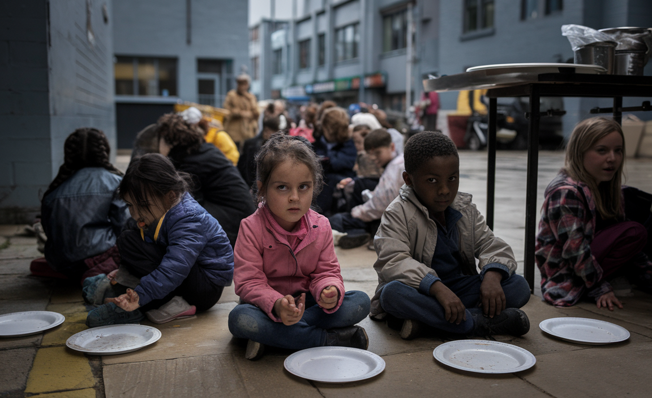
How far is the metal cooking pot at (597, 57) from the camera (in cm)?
345.1
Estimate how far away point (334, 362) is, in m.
2.207
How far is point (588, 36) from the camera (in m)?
3.520
